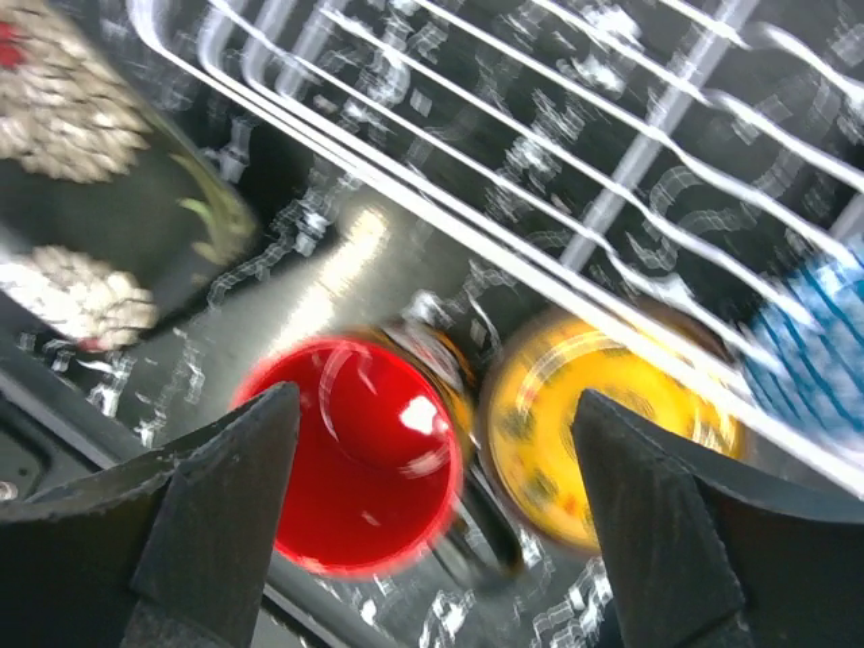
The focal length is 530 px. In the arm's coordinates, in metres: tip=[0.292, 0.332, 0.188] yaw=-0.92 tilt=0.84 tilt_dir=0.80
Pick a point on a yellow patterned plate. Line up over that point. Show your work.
Yellow patterned plate: pixel (559, 358)
Where the gripper would land: (482, 348)
Offset right in the picture ≈ 0.045 m
Offset up in the picture ≈ -0.005 m
Picture right, in the arm's axes = (cos(yaw), sin(yaw)) = (cos(-0.92), sin(-0.92)) = (0.606, -0.796)
Picture up, in the arm's axes = (-sin(yaw), cos(yaw)) = (0.796, 0.606)
Move = offset right * picture right + offset up * picture up = 0.045 * (0.606, -0.796) + (-0.005) * (0.796, 0.606) = (0.023, -0.039) m
Target = tip + move = (0.292, 0.332) + (0.023, -0.039) = (0.315, 0.293) m
Distance to move = sqrt(0.023^2 + (-0.039)^2) = 0.045 m
Lined up already (within 0.02 m)? 0.045 >= 0.02, so no
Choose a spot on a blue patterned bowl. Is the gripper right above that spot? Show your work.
Blue patterned bowl: pixel (817, 398)
Where the gripper would land: (482, 348)
Offset right in the picture ≈ 0.168 m
Offset up in the picture ≈ -0.021 m
Picture right, in the arm's axes = (cos(yaw), sin(yaw)) = (cos(-0.92), sin(-0.92)) = (0.606, -0.796)
Picture up, in the arm's axes = (-sin(yaw), cos(yaw)) = (0.796, 0.606)
Move = offset right * picture right + offset up * picture up = 0.168 * (0.606, -0.796) + (-0.021) * (0.796, 0.606) = (0.085, -0.146) m
Target = tip + move = (0.292, 0.332) + (0.085, -0.146) = (0.377, 0.186) m
Distance to move = sqrt(0.085^2 + (-0.146)^2) = 0.169 m
Lined up (within 0.02 m)? 0.169 >= 0.02, so no
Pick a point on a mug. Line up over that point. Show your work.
Mug: pixel (385, 471)
Where the gripper would land: (482, 348)
Offset right in the picture ≈ -0.054 m
Offset up in the picture ≈ -0.069 m
Picture right, in the arm's axes = (cos(yaw), sin(yaw)) = (cos(-0.92), sin(-0.92)) = (0.606, -0.796)
Picture up, in the arm's axes = (-sin(yaw), cos(yaw)) = (0.796, 0.606)
Move = offset right * picture right + offset up * picture up = -0.054 * (0.606, -0.796) + (-0.069) * (0.796, 0.606) = (-0.088, 0.001) m
Target = tip + move = (0.292, 0.332) + (-0.088, 0.001) = (0.204, 0.333) m
Distance to move = sqrt((-0.088)^2 + 0.001^2) = 0.088 m
Lined up already (within 0.02 m)? 0.088 >= 0.02, so no
